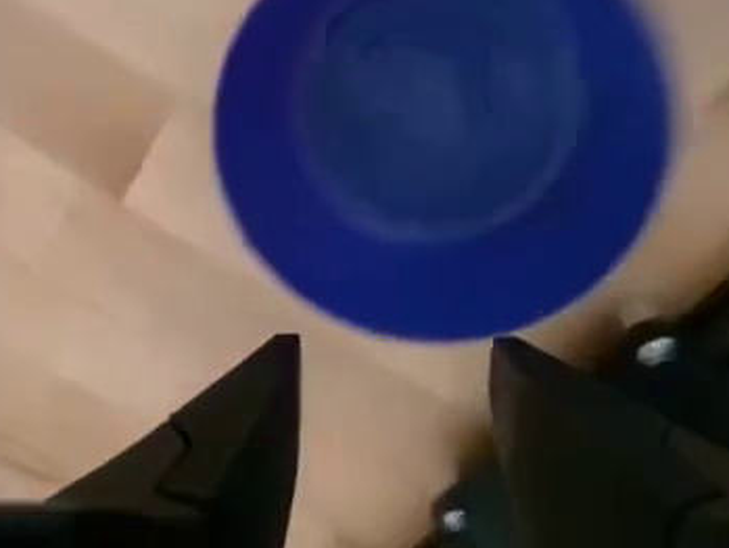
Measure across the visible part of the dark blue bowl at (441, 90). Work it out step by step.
Actual span ~ 14.0 cm
Edge pixels: (216, 125), (667, 125)
Span in pixels = 667 - 216 = 451 px
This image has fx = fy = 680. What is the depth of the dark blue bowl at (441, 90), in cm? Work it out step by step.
Depth = focal length * actual span / span in pixels = 680 * 14.0 / 451 = 21.1 cm
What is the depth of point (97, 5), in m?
0.206
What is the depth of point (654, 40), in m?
0.196
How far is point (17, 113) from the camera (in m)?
0.226
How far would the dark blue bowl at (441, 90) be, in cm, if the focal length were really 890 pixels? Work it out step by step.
Depth = focal length * actual span / span in pixels = 890 * 14.0 / 451 = 27.6 cm
